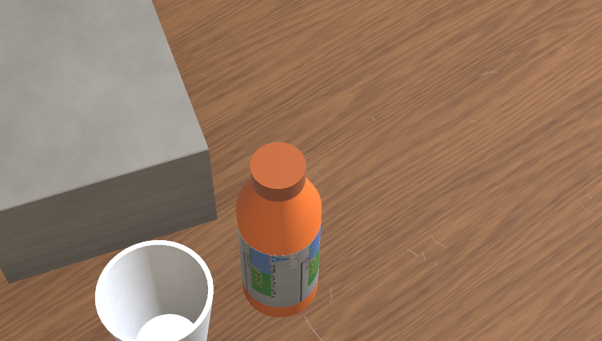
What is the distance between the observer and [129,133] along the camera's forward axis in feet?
2.006

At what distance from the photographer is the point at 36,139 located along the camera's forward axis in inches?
23.95

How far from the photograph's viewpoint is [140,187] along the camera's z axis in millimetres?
613

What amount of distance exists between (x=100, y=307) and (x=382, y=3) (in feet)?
1.162

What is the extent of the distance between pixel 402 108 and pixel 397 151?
0.126 ft

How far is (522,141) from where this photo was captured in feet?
2.345

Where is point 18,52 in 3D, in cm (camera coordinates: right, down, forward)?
(-18.2, -7.6, 64.5)

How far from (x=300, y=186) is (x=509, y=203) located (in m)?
0.208

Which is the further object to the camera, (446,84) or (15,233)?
(446,84)

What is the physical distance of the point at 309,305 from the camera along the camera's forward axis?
64.4 cm

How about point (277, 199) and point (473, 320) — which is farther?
point (473, 320)

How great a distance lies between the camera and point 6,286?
2.130 feet

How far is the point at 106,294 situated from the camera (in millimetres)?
572

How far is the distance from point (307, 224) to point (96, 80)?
0.577ft

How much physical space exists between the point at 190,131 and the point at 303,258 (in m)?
0.106

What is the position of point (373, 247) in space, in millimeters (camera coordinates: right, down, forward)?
(48, 51, 667)

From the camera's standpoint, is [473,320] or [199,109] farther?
[199,109]

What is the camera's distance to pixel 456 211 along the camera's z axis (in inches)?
26.89

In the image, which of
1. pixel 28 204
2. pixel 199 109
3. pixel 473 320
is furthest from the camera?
pixel 199 109

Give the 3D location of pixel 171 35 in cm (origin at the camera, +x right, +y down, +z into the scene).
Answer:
(-9.9, -10.3, 76.5)

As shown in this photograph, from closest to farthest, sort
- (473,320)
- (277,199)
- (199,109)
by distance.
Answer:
(277,199)
(473,320)
(199,109)

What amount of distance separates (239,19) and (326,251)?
0.213 metres

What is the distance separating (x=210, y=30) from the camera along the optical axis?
76.9 centimetres
